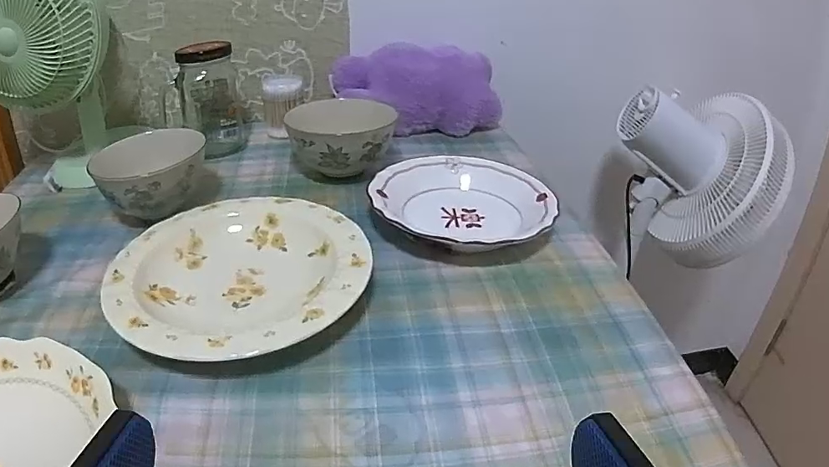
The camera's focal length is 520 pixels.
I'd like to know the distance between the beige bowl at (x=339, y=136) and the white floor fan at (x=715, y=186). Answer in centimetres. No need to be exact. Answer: 53
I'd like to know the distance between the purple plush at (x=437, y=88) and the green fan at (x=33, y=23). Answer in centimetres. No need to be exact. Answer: 50
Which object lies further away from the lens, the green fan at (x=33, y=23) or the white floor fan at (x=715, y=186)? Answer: white floor fan
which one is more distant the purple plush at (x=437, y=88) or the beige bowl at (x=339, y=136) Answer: purple plush
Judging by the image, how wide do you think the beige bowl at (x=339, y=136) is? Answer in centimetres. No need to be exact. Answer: 10
